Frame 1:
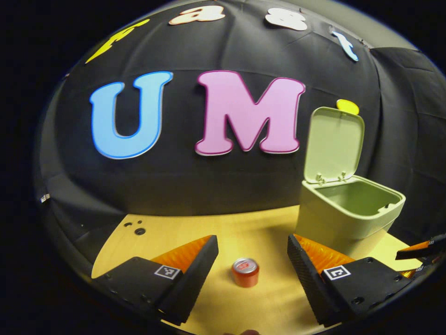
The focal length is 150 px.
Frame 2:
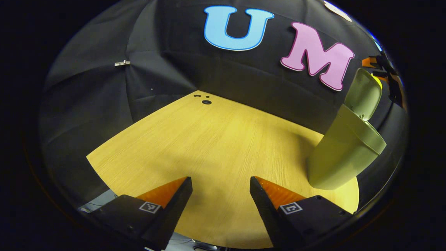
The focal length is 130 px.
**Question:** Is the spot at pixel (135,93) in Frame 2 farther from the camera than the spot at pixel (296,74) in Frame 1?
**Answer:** Yes

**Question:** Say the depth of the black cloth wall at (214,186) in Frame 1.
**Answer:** 21 in

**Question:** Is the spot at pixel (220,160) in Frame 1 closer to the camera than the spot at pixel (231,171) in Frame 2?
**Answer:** No

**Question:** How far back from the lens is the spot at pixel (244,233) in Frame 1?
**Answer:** 20 in

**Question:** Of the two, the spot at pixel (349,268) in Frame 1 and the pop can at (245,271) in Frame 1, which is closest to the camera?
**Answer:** The spot at pixel (349,268) in Frame 1

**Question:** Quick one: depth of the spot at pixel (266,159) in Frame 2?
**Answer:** 16 in

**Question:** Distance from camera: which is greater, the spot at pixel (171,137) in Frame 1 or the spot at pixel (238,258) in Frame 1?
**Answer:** The spot at pixel (171,137) in Frame 1

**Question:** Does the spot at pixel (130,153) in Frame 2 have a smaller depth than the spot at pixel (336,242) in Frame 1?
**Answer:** No

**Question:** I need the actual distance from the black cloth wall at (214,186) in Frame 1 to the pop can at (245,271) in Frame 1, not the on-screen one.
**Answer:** 14 in

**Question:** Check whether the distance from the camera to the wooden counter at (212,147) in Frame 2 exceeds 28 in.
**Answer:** No

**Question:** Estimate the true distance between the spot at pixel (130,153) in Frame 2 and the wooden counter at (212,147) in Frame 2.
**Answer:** 10 in

